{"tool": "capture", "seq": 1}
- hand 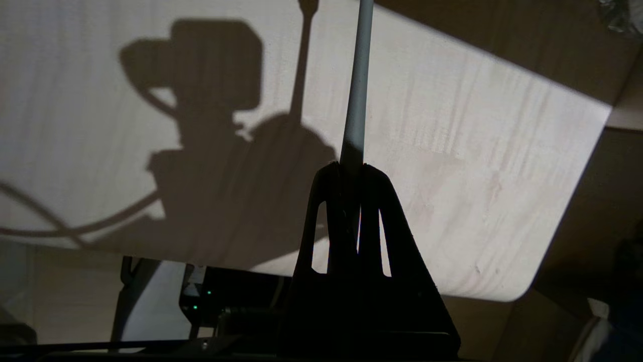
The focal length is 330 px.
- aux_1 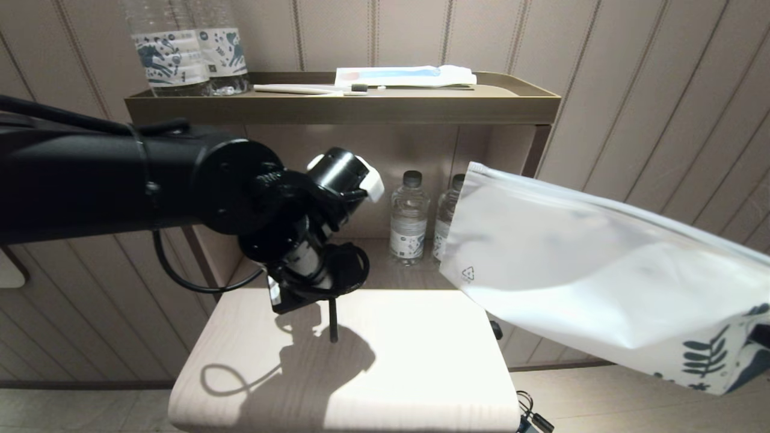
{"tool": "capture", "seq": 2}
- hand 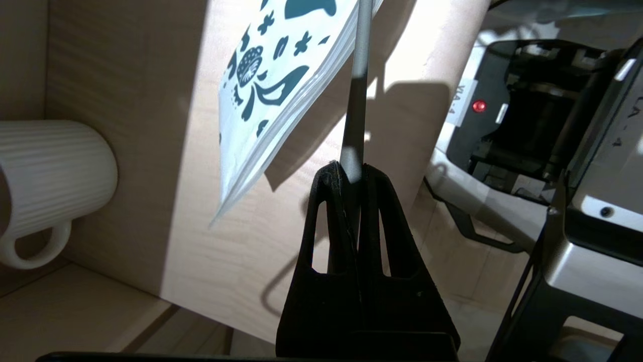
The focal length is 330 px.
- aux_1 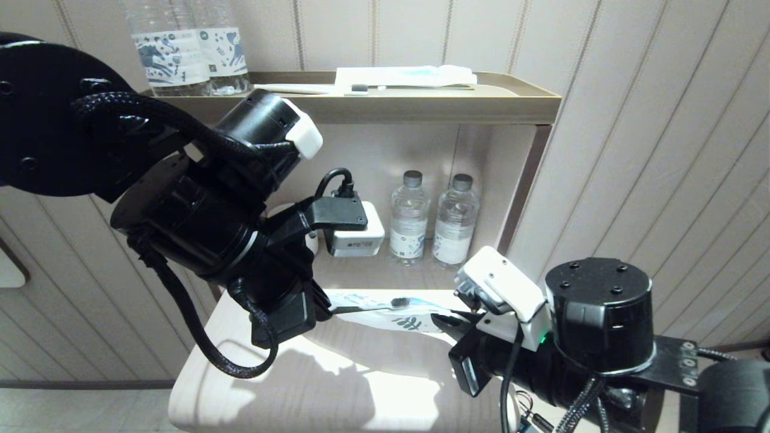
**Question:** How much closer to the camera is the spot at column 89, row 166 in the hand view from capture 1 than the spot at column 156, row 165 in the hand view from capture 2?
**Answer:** 11.3 centimetres

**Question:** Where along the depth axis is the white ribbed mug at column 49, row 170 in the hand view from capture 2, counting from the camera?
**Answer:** 24.1 centimetres

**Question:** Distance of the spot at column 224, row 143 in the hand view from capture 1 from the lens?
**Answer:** 20.0 centimetres

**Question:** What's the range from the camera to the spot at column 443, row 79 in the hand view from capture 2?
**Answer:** 24.1 centimetres

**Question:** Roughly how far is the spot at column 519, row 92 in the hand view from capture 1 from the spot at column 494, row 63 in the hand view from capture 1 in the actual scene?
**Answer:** 3.6 centimetres

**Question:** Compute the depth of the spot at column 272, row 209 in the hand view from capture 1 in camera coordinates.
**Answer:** 22.1 centimetres

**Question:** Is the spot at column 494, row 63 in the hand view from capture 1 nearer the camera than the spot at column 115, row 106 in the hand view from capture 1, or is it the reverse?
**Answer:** The spot at column 115, row 106 in the hand view from capture 1

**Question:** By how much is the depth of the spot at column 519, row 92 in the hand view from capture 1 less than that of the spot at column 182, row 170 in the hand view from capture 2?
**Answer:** 4.5 centimetres

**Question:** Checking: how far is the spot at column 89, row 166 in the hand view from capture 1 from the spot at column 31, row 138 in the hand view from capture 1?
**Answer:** 2.9 centimetres

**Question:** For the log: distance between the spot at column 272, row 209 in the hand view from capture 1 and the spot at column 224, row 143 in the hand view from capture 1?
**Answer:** 5.3 centimetres

